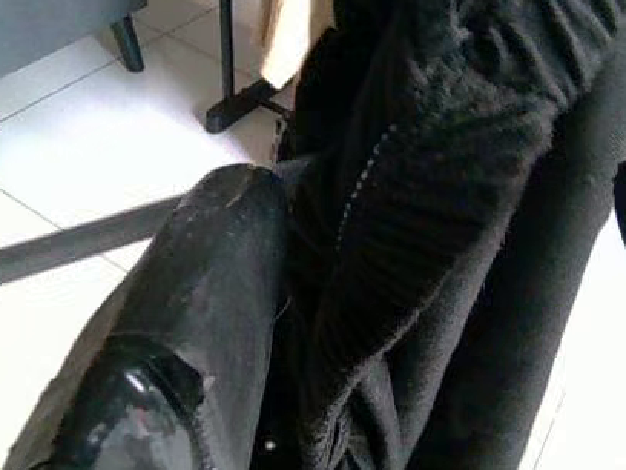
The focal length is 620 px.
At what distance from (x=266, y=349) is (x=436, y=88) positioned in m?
0.040

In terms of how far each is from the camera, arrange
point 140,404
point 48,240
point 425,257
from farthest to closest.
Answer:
point 48,240
point 425,257
point 140,404

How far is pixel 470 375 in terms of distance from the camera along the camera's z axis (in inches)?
4.50

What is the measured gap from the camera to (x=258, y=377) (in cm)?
7.6

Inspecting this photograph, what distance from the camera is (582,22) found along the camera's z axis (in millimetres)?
75

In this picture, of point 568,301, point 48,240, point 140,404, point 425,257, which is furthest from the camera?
point 48,240

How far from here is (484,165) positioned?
0.248 feet

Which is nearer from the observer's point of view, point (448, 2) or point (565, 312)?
point (448, 2)

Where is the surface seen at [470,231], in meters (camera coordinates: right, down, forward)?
(0.021, -0.001, 0.079)

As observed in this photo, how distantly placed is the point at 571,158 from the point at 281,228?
0.150ft

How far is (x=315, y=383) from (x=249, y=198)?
3.6cm

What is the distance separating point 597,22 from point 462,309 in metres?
0.048

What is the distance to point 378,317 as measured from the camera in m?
0.089

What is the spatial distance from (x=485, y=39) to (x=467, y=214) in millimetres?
22

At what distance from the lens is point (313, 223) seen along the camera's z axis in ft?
0.304

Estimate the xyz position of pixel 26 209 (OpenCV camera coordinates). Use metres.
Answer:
(-0.464, -0.042, 1.026)

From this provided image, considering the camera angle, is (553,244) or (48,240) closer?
(553,244)

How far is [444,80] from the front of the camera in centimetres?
7.4

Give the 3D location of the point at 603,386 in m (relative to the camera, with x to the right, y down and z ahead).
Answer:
(0.431, 0.224, 0.864)

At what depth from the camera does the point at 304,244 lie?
0.095m

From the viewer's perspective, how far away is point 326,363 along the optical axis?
0.317 feet

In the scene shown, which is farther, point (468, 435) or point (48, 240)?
point (48, 240)
